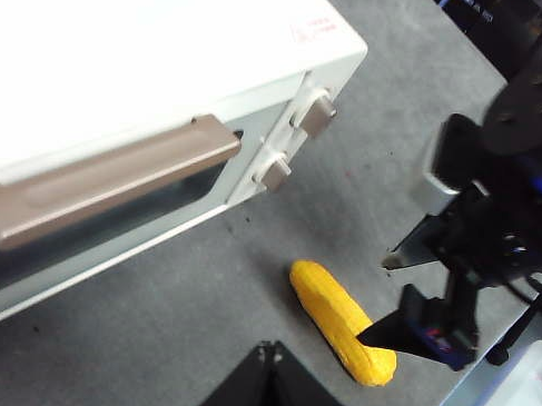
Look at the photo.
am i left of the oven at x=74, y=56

no

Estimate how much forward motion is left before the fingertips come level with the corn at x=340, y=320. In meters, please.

0.294 m

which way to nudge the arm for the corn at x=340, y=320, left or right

right

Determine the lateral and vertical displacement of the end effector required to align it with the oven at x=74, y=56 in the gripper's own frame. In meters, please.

0.096 m to the left; 0.076 m up

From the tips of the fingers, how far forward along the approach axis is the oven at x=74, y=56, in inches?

6.3 in

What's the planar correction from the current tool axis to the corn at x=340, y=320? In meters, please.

0.061 m to the right; 0.139 m down

